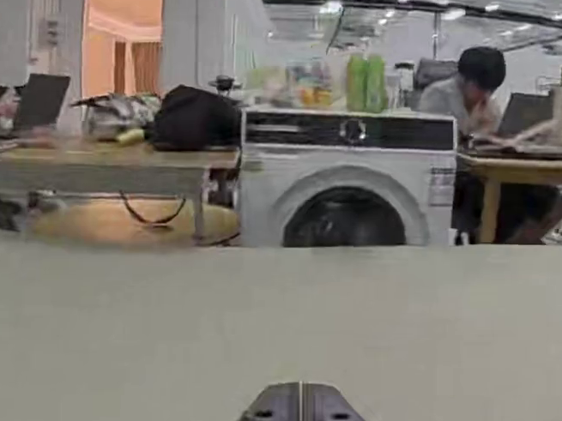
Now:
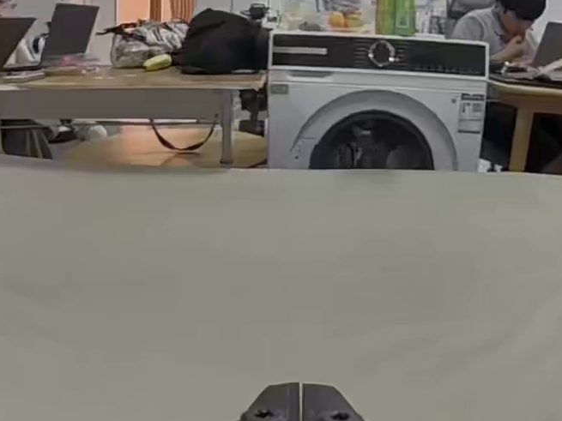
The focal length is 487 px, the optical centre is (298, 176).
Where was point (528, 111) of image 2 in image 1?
[496, 181]
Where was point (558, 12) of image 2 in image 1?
[519, 80]
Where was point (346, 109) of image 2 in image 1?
[318, 185]
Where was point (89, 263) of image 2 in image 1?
[80, 346]
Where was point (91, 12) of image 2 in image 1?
[63, 83]
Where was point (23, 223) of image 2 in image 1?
[6, 301]
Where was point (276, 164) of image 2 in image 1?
[250, 238]
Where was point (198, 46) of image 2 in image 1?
[171, 122]
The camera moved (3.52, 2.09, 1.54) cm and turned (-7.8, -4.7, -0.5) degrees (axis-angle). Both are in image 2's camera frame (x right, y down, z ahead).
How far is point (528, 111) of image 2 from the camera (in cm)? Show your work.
Match in image 1: (496, 181)
Lens distortion: too large to triangulate
Depth by eye: about 126.1 cm
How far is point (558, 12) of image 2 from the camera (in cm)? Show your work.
Match in image 1: (519, 80)
Lens distortion: too large to triangulate
Depth by eye: about 661.3 cm
